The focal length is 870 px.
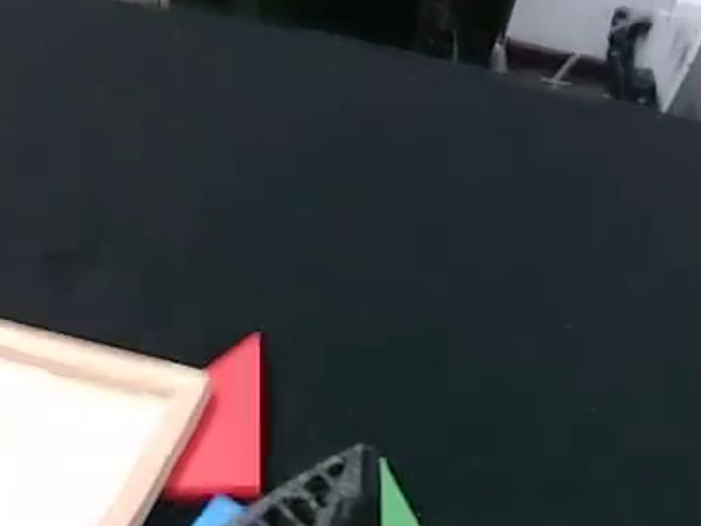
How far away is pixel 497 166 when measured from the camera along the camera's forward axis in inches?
16.36

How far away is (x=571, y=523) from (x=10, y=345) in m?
0.203

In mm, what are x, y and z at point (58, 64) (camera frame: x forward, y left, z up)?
(432, 135, 92)

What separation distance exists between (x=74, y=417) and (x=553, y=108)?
28.1cm

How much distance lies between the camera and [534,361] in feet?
1.108

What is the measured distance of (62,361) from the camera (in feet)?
1.031

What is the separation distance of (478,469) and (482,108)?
209 mm

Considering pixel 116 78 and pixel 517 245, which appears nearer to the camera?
pixel 517 245

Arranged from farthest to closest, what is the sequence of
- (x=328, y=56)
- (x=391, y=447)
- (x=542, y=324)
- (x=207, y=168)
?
(x=328, y=56) > (x=207, y=168) > (x=542, y=324) > (x=391, y=447)

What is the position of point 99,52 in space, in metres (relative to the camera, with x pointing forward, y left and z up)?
(0.442, 0.119, 0.100)

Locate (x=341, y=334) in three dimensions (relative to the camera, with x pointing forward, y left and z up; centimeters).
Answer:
(33.7, 0.3, -2.7)

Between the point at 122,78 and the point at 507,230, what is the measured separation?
194mm

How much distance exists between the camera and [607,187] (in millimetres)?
415

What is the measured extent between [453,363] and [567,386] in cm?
4.5

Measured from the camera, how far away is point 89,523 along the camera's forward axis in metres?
0.273

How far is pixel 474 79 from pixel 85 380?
0.256 metres

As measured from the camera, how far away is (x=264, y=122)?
41.9cm

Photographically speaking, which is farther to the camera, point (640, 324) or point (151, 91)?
point (151, 91)

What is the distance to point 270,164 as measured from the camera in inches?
15.73

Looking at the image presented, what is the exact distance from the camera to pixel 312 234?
0.373 meters

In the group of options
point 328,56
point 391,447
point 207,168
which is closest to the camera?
point 391,447

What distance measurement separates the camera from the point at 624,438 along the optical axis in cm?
31.6

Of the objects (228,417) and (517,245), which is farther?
(517,245)
